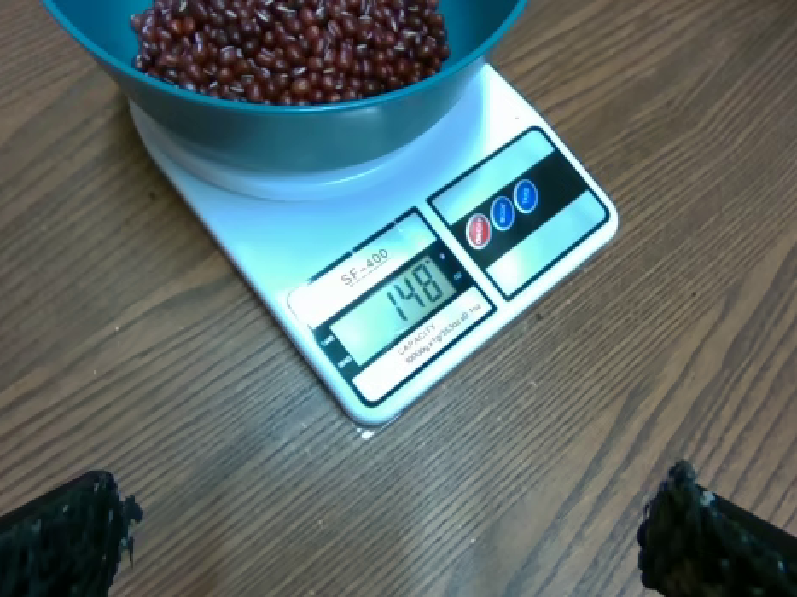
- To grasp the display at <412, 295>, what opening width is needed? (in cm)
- 2.1 cm
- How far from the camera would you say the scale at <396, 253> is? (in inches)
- 9.0 in
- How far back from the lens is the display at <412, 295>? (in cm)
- 22.6 cm
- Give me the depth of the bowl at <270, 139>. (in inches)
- 6.7 in
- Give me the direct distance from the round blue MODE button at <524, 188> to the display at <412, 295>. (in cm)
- 7.3 cm
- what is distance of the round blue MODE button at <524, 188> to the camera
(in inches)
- 9.7 in
